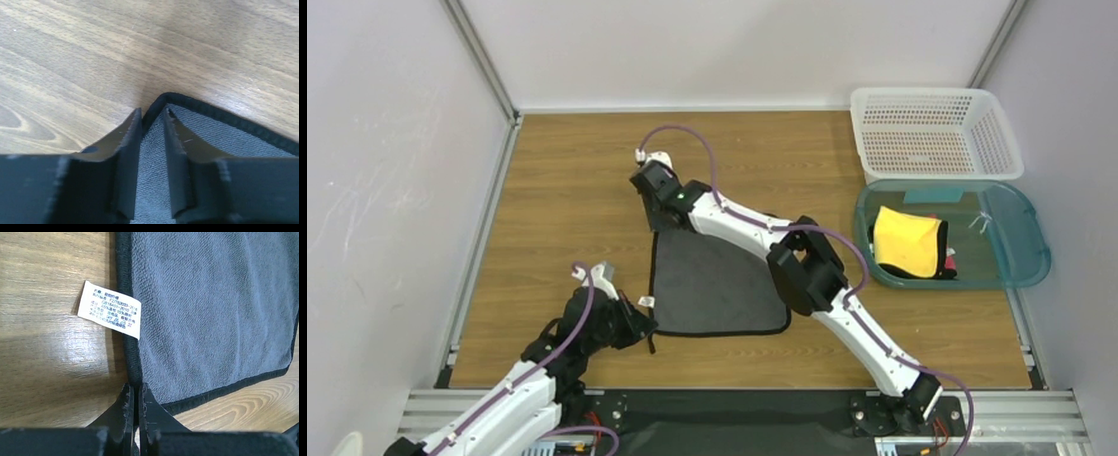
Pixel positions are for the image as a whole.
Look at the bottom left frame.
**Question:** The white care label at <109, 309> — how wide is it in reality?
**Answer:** 21 millimetres.

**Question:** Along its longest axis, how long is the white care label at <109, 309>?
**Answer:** 37 millimetres.

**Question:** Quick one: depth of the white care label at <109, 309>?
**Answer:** 131 millimetres.

